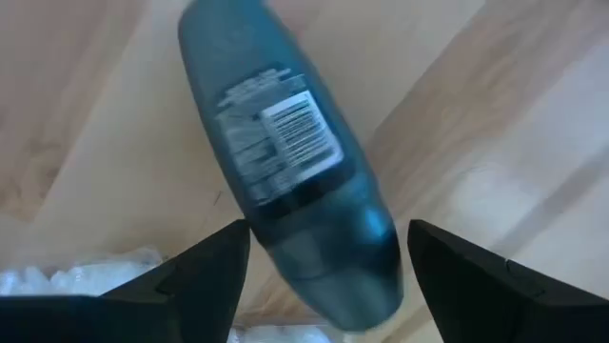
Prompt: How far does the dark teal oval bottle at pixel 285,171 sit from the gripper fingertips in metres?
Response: Around 0.036m to the dark teal oval bottle at pixel 285,171.

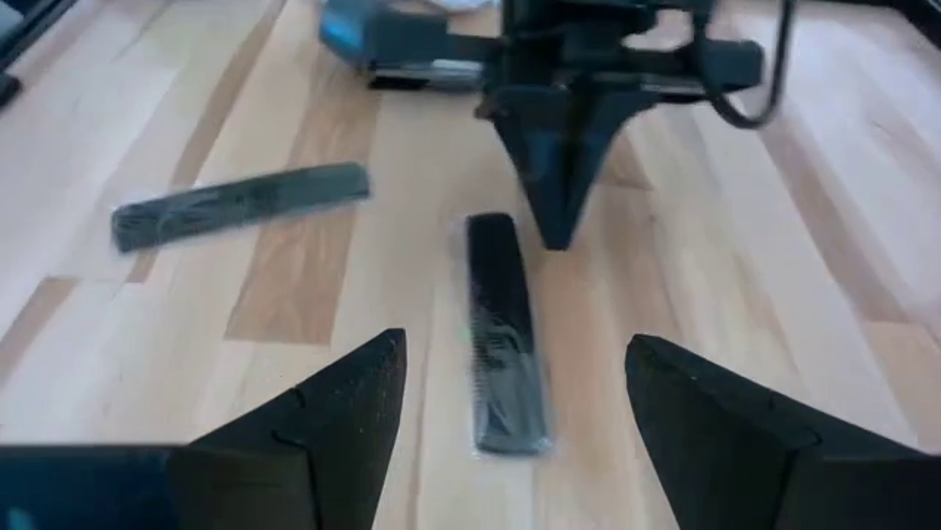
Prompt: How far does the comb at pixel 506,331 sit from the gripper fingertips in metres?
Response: Around 0.112m to the comb at pixel 506,331.

